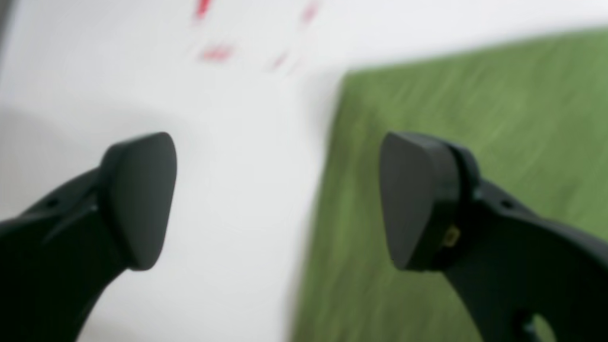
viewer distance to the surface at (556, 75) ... 20.0 centimeters.
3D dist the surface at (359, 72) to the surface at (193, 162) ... 12.2 centimeters.
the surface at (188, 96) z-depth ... 21.3 centimeters.
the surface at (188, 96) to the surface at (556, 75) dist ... 23.0 centimeters.
